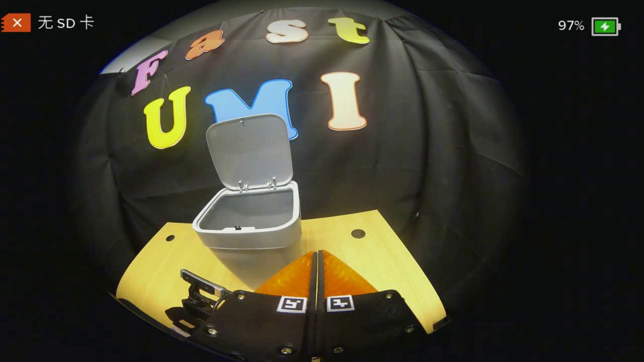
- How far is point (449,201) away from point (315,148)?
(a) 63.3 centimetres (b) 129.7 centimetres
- (a) 63.3 centimetres
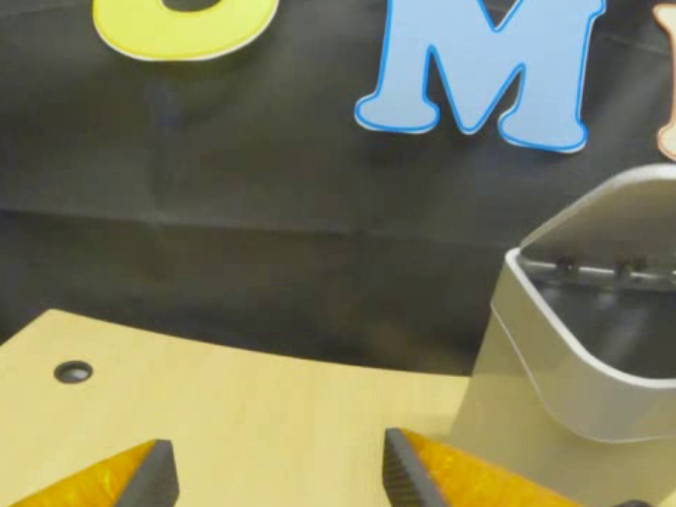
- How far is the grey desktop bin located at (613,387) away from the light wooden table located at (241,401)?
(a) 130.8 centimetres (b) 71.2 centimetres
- (b) 71.2 centimetres
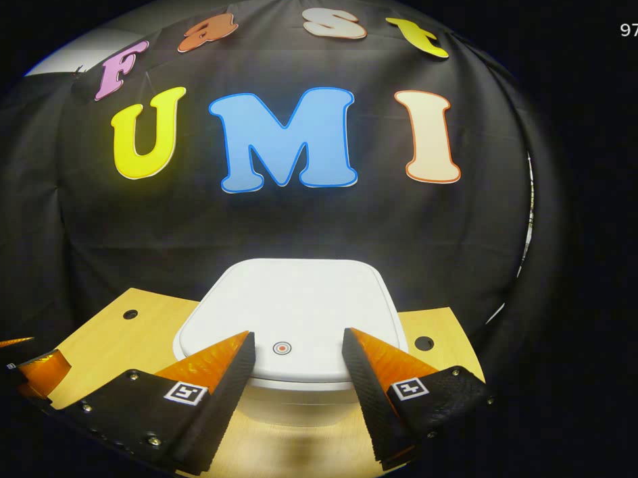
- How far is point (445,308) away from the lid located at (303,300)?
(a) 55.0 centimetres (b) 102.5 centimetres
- (a) 55.0 centimetres
